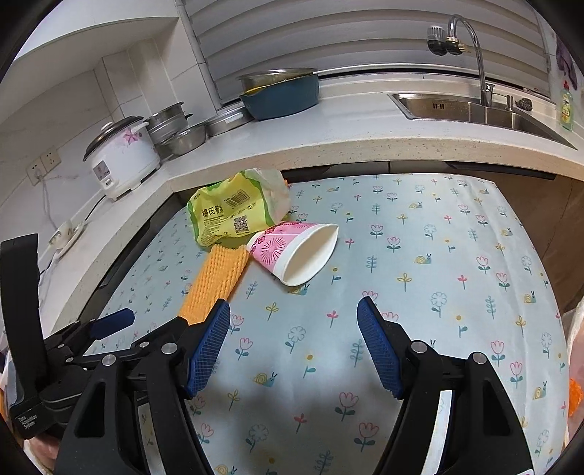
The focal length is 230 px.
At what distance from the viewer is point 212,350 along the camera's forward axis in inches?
3.41

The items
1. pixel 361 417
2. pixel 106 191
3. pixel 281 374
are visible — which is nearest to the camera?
pixel 361 417

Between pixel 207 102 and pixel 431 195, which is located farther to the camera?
pixel 207 102

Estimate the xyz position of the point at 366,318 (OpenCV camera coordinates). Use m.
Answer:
(0.036, 0.036, 0.104)

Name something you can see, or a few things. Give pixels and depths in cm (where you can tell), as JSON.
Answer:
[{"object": "sleeve", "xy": [216, 280], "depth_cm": 26.1}, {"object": "wrapper", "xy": [233, 211], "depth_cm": 28.4}, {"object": "tap", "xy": [481, 67]}, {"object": "cup", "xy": [295, 251], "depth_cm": 21.5}]

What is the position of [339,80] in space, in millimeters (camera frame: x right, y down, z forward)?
(180, -638, 691)

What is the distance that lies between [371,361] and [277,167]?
0.348 m

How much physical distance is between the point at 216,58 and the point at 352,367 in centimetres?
117.5

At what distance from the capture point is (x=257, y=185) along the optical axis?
25.2 centimetres

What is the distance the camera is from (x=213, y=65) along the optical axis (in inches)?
29.59

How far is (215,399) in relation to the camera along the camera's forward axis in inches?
6.43

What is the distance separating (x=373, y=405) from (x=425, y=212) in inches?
9.29

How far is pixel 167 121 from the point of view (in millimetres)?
688

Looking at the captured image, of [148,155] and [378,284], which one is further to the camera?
[148,155]

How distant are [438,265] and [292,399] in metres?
0.189

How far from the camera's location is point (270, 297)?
0.236 m

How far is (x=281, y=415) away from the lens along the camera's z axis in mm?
142

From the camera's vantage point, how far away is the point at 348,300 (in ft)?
0.679
